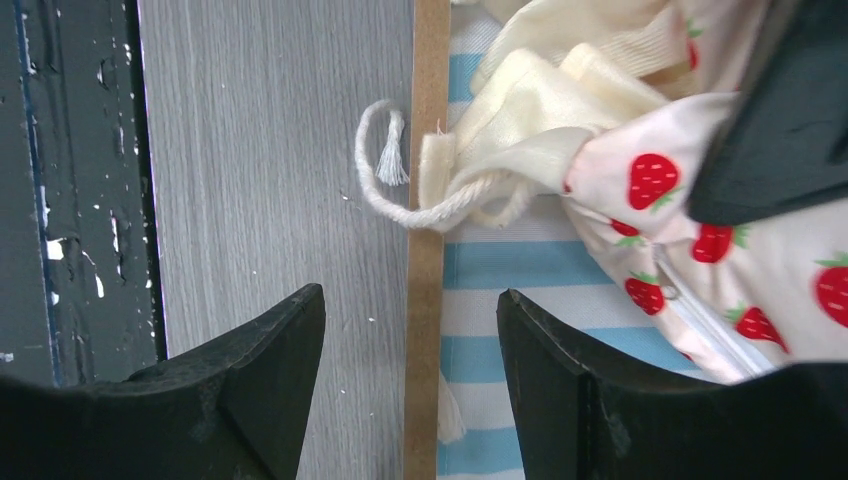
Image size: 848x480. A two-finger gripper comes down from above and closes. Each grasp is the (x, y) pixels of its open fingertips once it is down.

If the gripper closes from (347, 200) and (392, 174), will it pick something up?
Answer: Yes

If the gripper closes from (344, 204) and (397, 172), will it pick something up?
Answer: Yes

